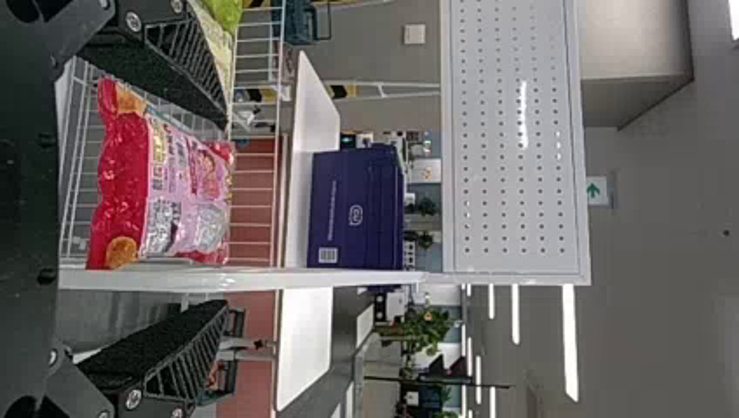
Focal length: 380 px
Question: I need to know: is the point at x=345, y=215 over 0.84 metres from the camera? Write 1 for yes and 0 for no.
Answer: 1

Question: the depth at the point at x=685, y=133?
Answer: The point at x=685, y=133 appears at a camera distance of 2.14 metres.

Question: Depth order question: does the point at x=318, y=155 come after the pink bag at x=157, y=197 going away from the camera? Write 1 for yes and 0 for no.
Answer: 1

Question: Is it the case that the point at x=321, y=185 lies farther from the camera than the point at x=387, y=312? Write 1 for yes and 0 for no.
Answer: 0

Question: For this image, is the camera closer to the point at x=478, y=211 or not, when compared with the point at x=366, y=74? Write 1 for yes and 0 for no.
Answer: 1

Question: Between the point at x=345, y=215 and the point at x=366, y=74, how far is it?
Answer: The distance separating the point at x=366, y=74 and the point at x=345, y=215 is roughly 1.33 metres.

